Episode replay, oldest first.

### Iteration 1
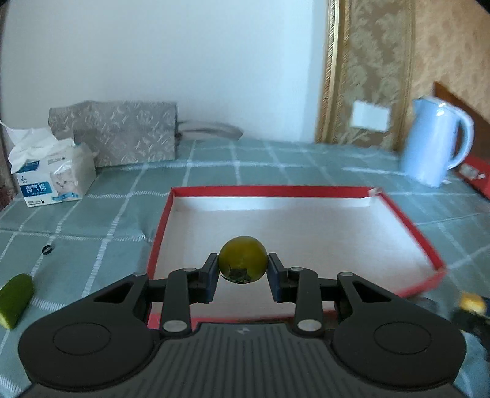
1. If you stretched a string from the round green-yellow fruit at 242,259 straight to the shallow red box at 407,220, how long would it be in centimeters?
26.4 cm

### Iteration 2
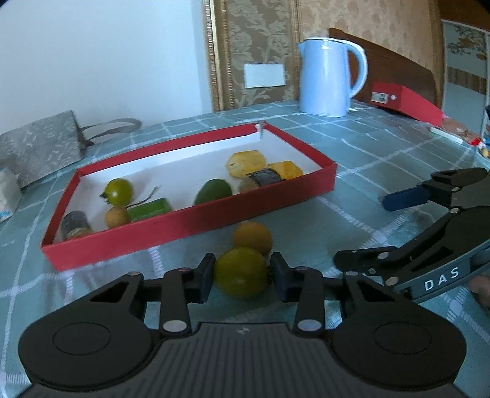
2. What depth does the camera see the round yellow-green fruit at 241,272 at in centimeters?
12.7 cm
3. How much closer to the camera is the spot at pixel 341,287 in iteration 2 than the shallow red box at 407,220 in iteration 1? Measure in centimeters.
17.2 cm
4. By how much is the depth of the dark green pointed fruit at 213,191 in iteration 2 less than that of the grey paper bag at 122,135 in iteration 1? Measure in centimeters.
18.3 cm
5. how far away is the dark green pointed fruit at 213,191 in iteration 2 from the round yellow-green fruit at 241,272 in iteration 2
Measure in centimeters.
10.3 cm
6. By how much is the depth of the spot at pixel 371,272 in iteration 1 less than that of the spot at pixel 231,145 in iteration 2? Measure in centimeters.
14.8 cm
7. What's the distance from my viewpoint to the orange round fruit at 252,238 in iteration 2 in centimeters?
17.1 cm
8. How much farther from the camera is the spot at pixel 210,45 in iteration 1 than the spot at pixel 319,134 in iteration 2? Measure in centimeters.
14.2 cm
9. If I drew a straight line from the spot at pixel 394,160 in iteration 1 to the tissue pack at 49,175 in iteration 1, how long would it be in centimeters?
84.3 cm
